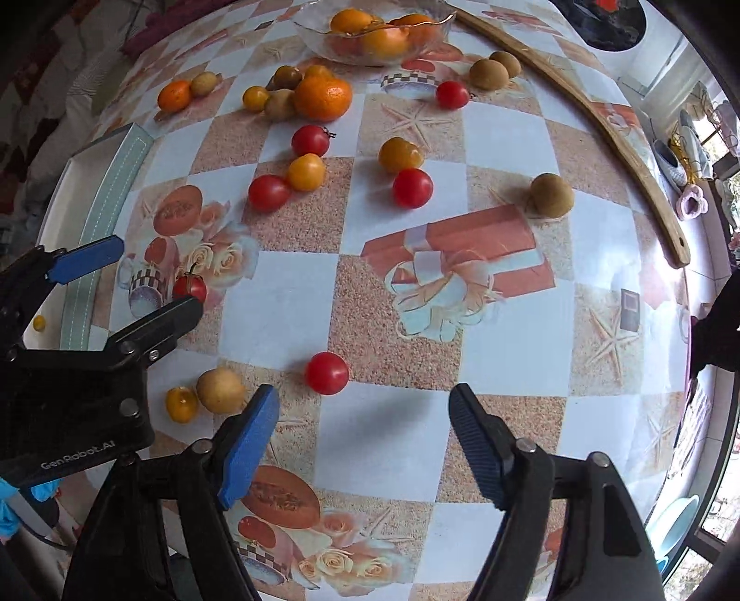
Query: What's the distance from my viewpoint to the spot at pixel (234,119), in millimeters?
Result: 169 millimeters from the camera.
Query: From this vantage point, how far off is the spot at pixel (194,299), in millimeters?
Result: Maybe 116 millimeters.
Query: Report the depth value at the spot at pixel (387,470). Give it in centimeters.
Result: I'd estimate 13.0 centimeters.
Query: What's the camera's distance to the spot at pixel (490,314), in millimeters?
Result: About 132 millimeters from the camera.
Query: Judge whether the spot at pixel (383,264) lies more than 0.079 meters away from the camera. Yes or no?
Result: Yes.
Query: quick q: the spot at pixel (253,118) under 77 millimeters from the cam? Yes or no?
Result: No.
